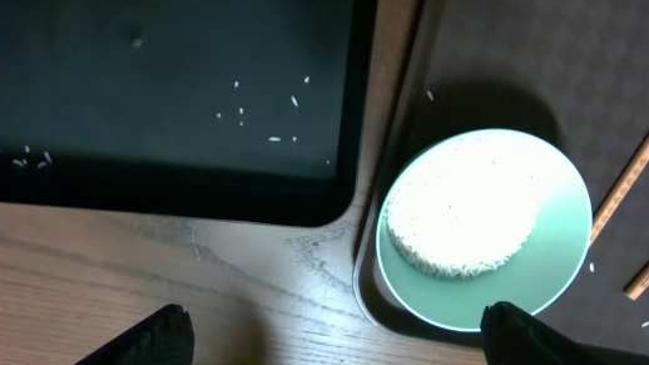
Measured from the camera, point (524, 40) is 23.4 centimeters away.
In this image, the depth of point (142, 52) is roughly 23.7 centimeters.
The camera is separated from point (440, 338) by 27.7 centimeters.
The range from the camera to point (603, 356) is 28.9 centimeters.
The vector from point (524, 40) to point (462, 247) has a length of 13.1 centimeters.
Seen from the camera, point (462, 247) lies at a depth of 26.3 centimeters.
